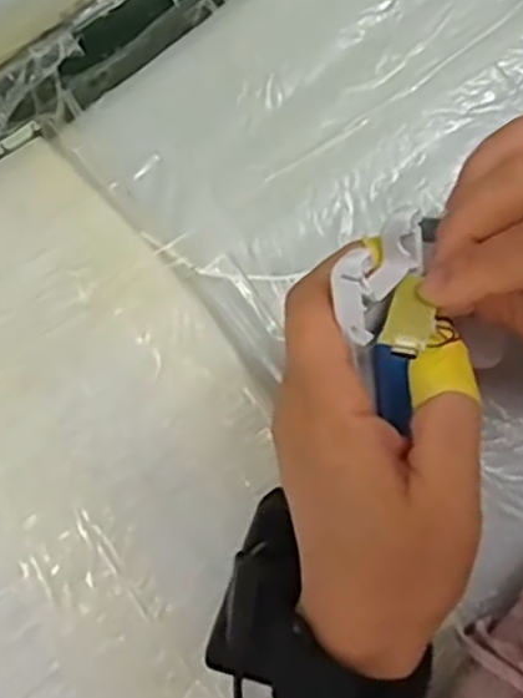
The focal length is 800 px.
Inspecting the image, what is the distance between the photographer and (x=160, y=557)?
36.8cm

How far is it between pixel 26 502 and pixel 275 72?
0.758ft

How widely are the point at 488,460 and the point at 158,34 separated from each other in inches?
10.09

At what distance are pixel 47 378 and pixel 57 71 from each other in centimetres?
15.3

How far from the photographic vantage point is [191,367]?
14.64 inches

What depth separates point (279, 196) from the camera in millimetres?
380

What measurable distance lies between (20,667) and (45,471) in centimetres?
8.0

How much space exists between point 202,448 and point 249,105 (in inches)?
6.45

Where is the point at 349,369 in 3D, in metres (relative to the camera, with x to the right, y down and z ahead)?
(0.028, 0.005, 0.258)

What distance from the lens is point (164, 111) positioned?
0.38 metres

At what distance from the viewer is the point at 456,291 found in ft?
0.82

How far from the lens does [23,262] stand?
37.6cm

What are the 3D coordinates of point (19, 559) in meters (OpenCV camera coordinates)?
(-0.106, 0.088, 0.369)

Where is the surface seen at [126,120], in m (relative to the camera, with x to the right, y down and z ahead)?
(-0.066, -0.113, 0.382)

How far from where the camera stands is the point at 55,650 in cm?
36.7

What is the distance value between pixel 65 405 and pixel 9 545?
63 mm

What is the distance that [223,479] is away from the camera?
0.37m

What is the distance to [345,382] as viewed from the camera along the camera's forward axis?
25.7cm
